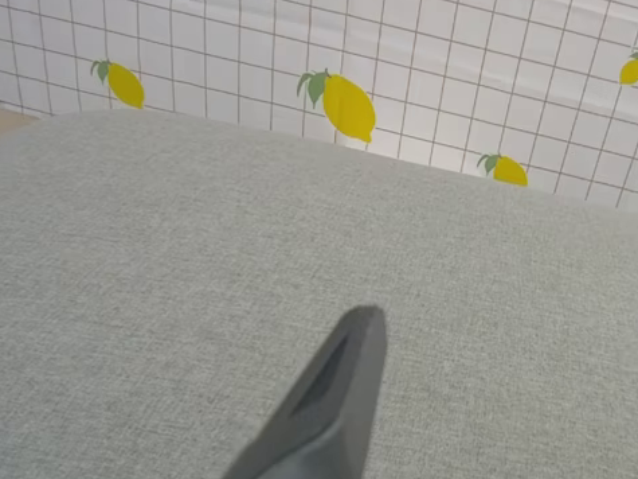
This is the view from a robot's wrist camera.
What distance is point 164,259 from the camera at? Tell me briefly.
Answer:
33.8cm from the camera.
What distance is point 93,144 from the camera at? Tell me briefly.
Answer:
46.5cm from the camera.
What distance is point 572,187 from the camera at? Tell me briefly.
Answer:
91.9cm from the camera.
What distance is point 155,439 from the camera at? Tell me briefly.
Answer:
24.4cm from the camera.
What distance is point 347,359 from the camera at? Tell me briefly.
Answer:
9.5cm from the camera.
